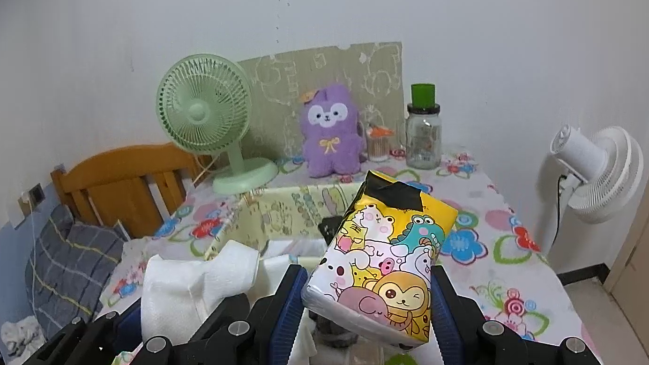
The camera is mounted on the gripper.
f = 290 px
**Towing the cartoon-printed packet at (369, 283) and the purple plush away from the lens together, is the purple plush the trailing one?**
no

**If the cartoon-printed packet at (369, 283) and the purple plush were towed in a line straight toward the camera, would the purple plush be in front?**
no

